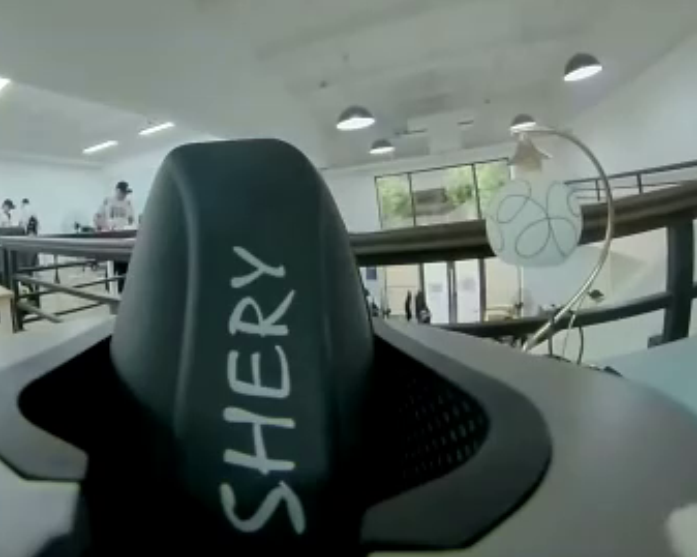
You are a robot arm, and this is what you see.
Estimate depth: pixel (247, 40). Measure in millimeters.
3107 mm

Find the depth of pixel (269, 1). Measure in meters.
2.494 m

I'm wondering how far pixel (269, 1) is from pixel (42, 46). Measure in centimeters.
254.8 cm

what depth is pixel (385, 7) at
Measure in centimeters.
299.0 cm

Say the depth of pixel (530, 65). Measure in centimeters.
471.3 cm

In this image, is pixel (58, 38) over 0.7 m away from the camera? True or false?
true

